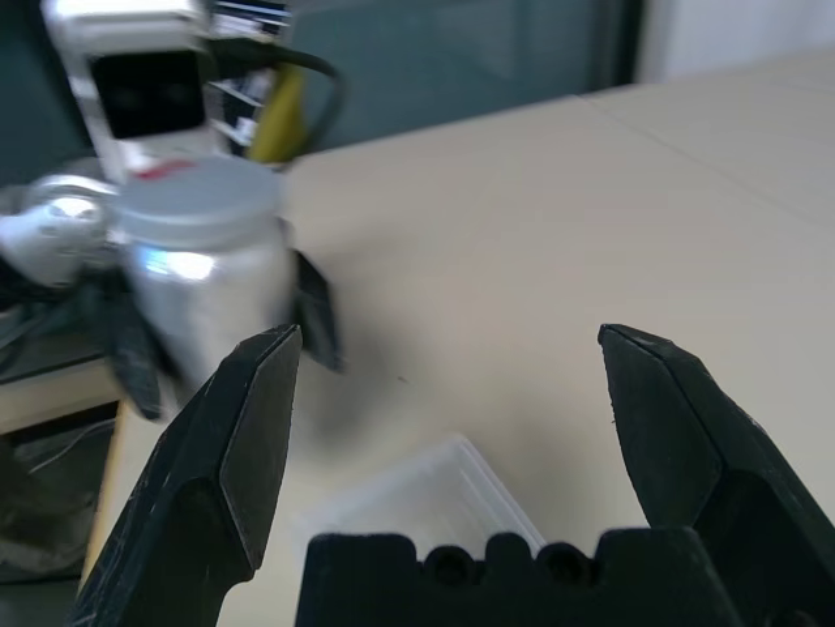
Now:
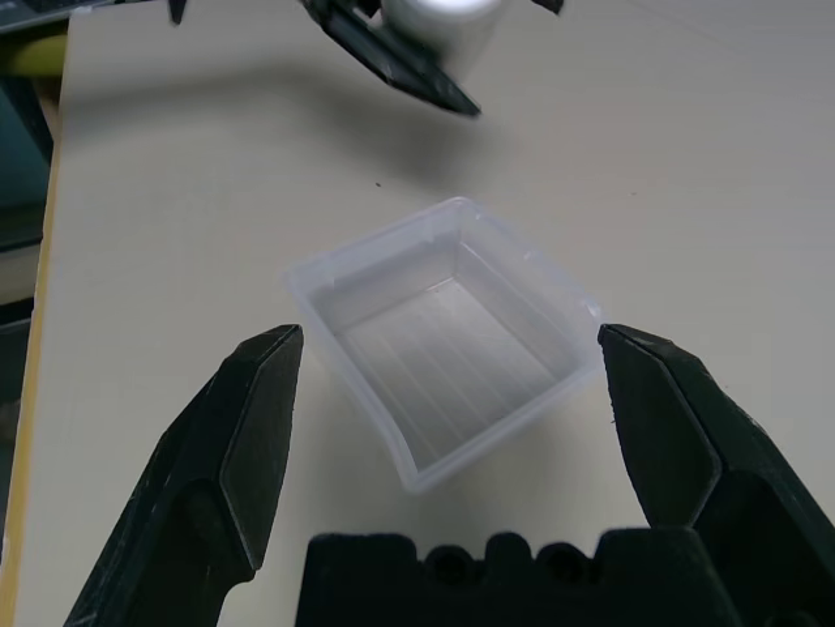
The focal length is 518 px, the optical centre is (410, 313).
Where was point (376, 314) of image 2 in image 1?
hidden
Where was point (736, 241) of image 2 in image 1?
hidden
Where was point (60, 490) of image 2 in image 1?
out of view
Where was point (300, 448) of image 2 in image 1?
out of view
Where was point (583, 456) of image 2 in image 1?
out of view
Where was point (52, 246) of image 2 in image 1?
[115, 455]
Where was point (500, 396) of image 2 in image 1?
out of view
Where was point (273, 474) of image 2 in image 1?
on the gripper
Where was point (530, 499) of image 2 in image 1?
out of view
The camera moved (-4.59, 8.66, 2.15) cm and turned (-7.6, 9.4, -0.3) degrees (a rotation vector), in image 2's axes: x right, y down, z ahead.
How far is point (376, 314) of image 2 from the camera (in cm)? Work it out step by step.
In image 1: hidden, so can't triangulate
Depth by eye ≈ 24.8 cm
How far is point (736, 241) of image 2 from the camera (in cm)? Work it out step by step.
In image 1: hidden, so can't triangulate
Depth by eye ≈ 27.9 cm
